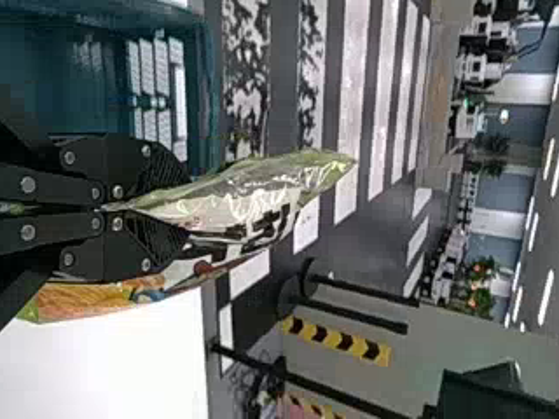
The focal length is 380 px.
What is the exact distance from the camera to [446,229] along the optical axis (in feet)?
39.742

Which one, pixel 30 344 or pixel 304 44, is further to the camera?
pixel 304 44

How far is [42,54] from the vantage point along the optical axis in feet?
1.478

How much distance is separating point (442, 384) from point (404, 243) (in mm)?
5085

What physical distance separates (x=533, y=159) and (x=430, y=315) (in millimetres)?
12298

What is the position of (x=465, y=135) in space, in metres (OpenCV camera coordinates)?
(4.192, -1.677, 8.175)

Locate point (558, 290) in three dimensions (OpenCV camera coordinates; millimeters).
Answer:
(5093, 1490, 6475)

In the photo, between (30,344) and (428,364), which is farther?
(428,364)

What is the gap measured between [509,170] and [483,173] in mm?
898

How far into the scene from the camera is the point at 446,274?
916.0 cm

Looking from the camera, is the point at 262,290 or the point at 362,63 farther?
the point at 362,63

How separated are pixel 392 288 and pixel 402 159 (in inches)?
86.55

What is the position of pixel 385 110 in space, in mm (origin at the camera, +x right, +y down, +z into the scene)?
(1188, -1108, 4149)

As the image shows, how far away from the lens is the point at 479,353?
241.4 centimetres

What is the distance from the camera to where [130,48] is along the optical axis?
52.2cm

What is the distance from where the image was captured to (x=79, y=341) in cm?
55.3

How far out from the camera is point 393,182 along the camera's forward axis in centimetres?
506.4

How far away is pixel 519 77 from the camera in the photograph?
11.996 metres

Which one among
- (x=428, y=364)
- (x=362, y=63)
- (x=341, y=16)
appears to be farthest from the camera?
(x=362, y=63)

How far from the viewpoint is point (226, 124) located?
1.905 m

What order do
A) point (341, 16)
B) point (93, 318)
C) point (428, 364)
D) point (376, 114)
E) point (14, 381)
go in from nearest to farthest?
1. point (14, 381)
2. point (93, 318)
3. point (428, 364)
4. point (341, 16)
5. point (376, 114)

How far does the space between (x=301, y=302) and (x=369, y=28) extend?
8.178 ft

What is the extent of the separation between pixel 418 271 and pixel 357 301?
5.741 meters
